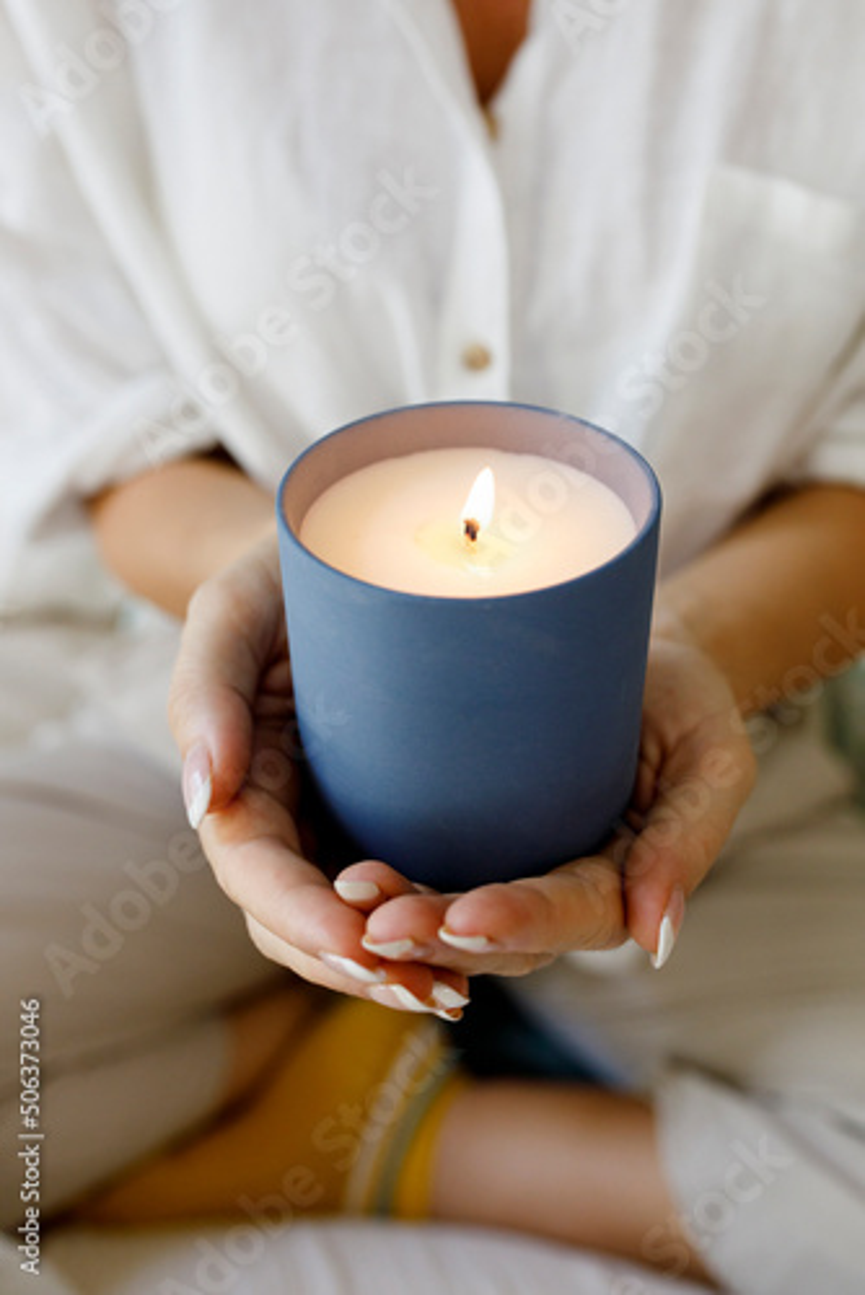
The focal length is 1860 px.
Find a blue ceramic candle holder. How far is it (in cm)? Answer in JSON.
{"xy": [470, 672], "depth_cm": 39.7}
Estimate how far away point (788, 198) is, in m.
0.611
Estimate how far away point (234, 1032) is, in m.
0.619
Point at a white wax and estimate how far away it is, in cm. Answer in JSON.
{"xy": [431, 529], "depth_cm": 43.0}
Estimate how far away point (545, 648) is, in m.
0.397
